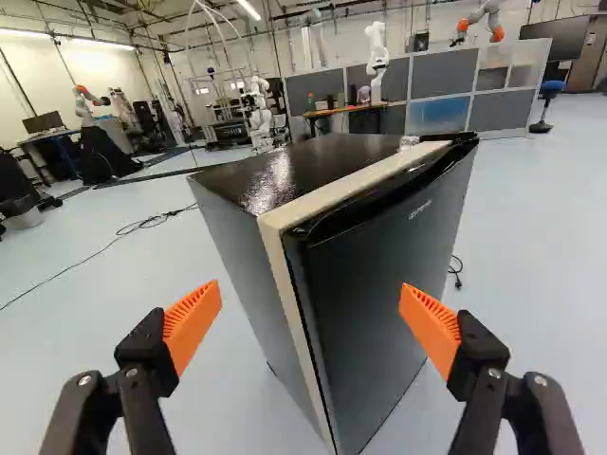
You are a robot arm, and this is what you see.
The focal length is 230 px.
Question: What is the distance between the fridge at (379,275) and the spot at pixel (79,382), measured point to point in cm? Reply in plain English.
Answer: Best guess: 33.5 centimetres.

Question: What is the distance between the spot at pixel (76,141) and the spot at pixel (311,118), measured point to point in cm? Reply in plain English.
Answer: Best guess: 514.9 centimetres.

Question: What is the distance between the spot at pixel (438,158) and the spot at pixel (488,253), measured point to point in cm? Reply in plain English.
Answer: Best guess: 128.6 centimetres.

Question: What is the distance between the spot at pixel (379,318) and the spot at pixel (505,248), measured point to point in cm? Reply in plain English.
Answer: Best guess: 141.4 centimetres.

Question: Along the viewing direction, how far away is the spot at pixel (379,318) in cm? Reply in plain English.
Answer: Close to 42.0 centimetres.

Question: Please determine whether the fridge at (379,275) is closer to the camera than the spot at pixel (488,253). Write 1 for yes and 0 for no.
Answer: 1

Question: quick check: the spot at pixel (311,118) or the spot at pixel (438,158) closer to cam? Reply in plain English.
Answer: The spot at pixel (438,158), it seems.

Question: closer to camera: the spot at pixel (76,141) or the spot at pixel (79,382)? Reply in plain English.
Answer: The closer one is the spot at pixel (79,382).

